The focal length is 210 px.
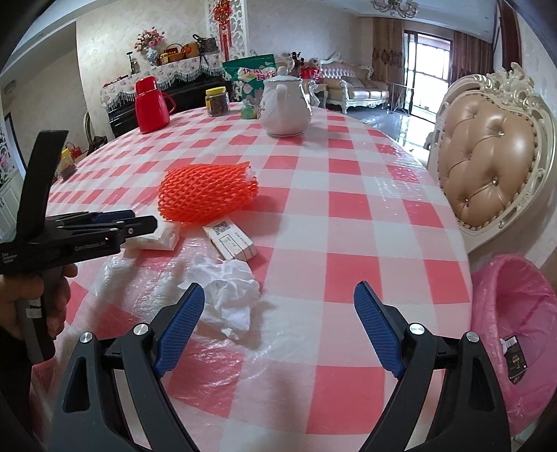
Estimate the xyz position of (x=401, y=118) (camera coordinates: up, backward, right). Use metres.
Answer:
(2.519, -3.803, 2.717)

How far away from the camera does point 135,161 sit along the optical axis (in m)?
0.47

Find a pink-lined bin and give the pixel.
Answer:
(515, 313)

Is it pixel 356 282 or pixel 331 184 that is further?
pixel 331 184

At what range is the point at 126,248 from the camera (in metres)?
0.24

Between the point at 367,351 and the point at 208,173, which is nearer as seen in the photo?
the point at 367,351

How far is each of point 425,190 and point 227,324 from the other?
0.35 metres

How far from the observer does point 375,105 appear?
3761 millimetres

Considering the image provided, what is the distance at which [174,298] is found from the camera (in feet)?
0.61

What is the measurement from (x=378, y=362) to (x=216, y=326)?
133 mm

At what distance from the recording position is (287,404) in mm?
117

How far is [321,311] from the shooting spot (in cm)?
17.3

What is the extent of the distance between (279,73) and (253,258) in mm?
428

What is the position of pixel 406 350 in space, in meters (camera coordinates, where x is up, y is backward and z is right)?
(-0.048, -0.064, 0.050)

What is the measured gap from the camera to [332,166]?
360 millimetres

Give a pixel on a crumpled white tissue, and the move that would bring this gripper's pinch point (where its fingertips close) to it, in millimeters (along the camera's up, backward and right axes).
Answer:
[228,289], offset (-9, -25, -41)

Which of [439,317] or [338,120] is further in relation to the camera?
[338,120]

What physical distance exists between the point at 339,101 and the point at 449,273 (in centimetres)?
395.4

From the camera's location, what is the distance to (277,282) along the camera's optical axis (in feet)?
0.65
